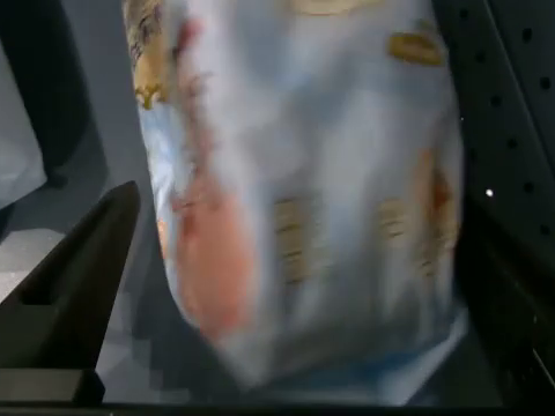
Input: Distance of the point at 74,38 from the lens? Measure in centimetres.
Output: 16.2
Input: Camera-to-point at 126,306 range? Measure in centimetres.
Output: 15.2
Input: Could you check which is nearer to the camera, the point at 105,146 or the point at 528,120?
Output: point at 105,146
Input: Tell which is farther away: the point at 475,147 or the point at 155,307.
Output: point at 475,147
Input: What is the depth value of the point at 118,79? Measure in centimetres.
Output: 16.4
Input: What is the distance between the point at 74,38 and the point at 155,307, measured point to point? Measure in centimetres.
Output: 12.4
